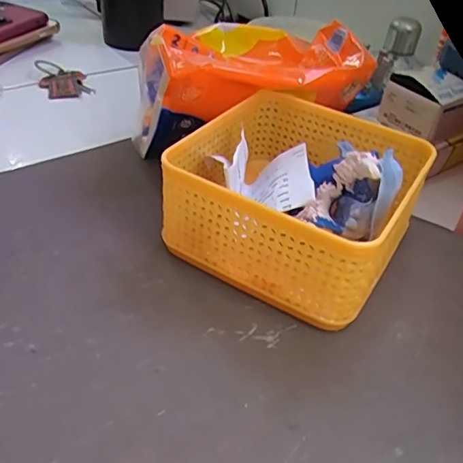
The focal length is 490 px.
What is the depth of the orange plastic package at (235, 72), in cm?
37.4
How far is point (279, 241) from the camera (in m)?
0.278
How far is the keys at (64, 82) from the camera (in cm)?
49.6
